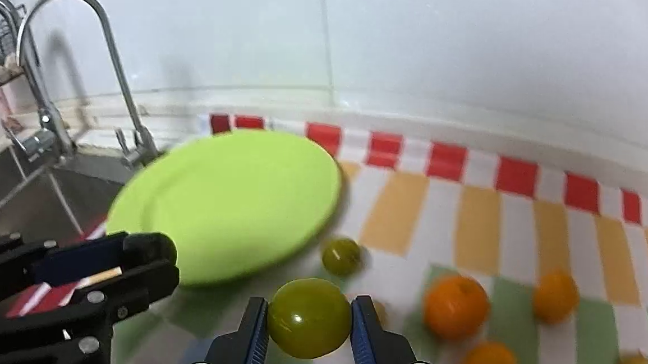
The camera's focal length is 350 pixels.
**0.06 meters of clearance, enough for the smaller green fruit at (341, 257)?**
Yep.

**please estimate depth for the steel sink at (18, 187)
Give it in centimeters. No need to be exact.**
It's roughly 47 centimeters from the lens.

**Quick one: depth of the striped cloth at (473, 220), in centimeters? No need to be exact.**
Approximately 27 centimeters.

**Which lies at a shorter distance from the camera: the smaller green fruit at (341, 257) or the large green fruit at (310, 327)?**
The nearer one is the large green fruit.

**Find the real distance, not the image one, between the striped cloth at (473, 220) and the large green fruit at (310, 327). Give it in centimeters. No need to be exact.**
My estimate is 21 centimeters.

